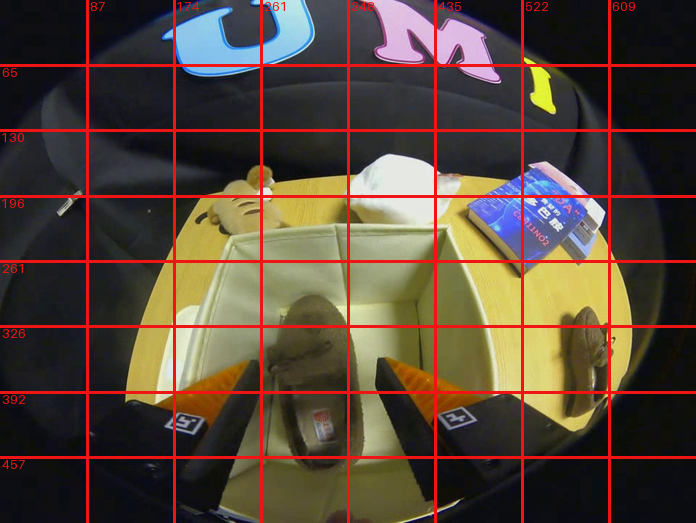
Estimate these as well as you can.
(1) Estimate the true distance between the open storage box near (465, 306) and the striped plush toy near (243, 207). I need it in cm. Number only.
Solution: 38.8
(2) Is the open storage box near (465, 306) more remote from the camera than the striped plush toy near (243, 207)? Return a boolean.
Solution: false
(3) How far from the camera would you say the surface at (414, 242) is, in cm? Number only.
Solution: 20.5
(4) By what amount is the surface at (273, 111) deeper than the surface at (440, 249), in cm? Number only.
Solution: 20.2
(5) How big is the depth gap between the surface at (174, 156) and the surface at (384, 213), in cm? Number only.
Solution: 12.1
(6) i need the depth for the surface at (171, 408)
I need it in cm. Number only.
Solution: 6.4
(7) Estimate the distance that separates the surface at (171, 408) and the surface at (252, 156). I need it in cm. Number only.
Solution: 60.8
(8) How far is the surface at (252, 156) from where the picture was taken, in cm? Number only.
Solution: 51.1
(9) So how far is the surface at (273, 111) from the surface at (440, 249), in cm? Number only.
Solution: 48.7
